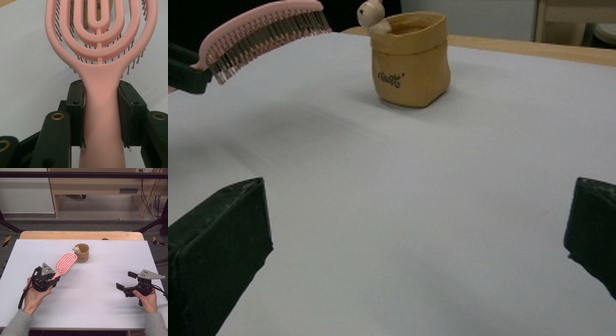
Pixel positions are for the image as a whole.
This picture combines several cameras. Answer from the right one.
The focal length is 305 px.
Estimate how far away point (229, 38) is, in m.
0.261
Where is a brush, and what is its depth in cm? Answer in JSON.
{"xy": [260, 31], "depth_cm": 26.6}
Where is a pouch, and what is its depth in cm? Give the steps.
Pixel: (411, 61)
Edges: (373, 63), (447, 56)
Span in pixels = sqrt((447 - 373)**2 + (63 - 56)**2) = 74 px
True span ~ 7.5 cm
Depth = focal length * true span / span in pixels = 305 * 7.5 / 74 = 30.9 cm
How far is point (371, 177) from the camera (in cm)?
24.7
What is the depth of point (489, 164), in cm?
23.3
